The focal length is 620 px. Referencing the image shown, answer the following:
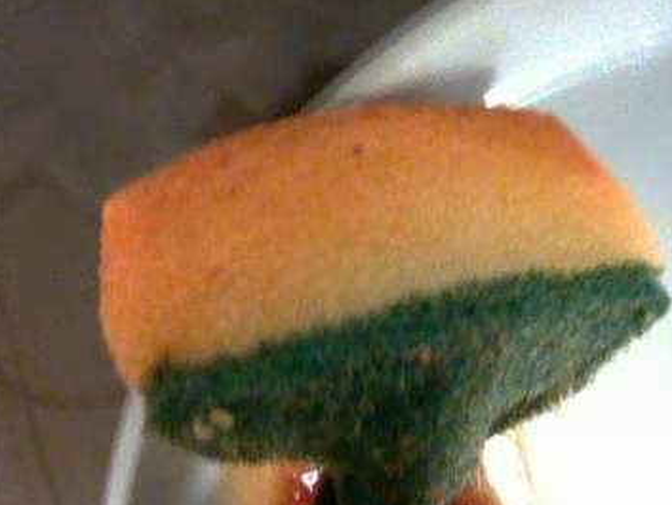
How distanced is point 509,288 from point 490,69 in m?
0.04

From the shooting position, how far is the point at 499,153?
7.5 cm

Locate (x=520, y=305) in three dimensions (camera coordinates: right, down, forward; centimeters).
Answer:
(2.1, 0.6, 7.0)

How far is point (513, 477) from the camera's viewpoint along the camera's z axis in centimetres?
10.5

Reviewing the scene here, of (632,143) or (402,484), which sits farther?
(632,143)

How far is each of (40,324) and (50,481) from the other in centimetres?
2.6

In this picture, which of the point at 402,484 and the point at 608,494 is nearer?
the point at 402,484

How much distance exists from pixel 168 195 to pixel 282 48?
0.03 metres

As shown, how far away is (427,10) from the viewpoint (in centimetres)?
8.8

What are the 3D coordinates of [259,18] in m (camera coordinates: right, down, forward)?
(-0.011, -0.033, 0.090)

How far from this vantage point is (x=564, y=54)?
89 millimetres

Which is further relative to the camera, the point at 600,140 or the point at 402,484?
the point at 600,140

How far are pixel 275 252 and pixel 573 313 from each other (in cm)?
3.6

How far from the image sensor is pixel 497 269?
7.0 centimetres

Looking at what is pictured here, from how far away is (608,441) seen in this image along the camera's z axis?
10.4 cm

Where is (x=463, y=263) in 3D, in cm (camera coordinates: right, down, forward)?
(1.5, 0.1, 6.9)

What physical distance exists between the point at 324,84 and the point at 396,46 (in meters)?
0.01

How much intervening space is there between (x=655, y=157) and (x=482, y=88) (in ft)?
0.10

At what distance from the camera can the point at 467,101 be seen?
0.289ft

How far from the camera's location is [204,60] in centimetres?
9.1

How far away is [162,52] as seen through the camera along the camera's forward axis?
0.299 feet
